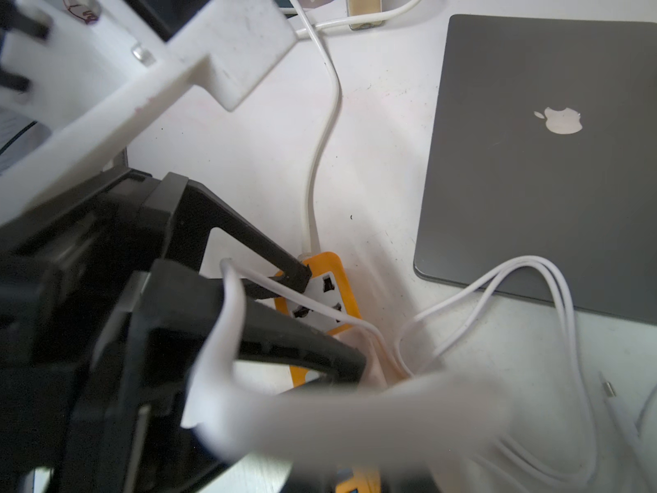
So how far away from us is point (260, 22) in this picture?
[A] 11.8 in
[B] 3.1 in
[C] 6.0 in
[B]
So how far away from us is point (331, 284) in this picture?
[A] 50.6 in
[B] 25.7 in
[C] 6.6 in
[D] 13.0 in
[C]
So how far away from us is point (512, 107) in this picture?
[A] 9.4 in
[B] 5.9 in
[A]
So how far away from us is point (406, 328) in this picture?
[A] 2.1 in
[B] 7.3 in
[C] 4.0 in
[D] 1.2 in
[B]
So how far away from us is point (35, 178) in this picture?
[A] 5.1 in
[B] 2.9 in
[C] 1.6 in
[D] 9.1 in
[B]
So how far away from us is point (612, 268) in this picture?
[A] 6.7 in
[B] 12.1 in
[A]
